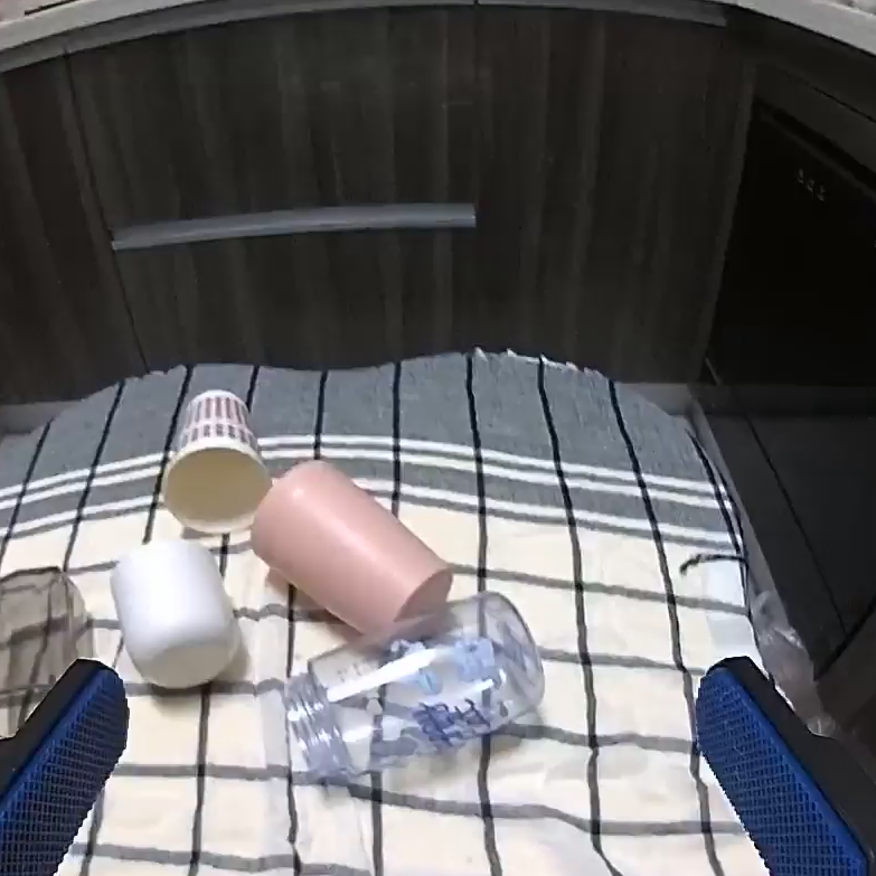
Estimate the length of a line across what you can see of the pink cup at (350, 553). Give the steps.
Physical size: about 6.7 cm
Edges: (312, 600), (386, 510)
Size in the image = sqrt((386 - 312)^2 + (600 - 510)^2) = 117 px
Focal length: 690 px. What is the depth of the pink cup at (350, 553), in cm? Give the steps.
Distance = focal length * physical size / size in the image = 690 * 6.7 / 117 = 39.5 cm
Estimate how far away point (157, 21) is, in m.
0.763
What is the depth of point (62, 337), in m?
1.127
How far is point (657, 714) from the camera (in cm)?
35.0
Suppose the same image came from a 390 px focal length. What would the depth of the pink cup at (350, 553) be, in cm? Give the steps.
Distance = focal length * physical size / size in the image = 390 * 6.7 / 117 = 22.3 cm
